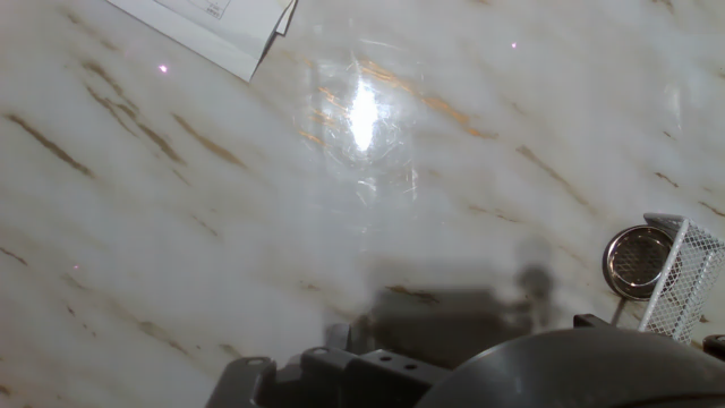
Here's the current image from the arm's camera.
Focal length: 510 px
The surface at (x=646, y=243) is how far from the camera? 422 mm
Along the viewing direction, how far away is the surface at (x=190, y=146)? 429 mm
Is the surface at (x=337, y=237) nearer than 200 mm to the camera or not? Nope
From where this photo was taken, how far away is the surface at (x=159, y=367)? 436 mm
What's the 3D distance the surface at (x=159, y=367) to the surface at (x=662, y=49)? 495 mm
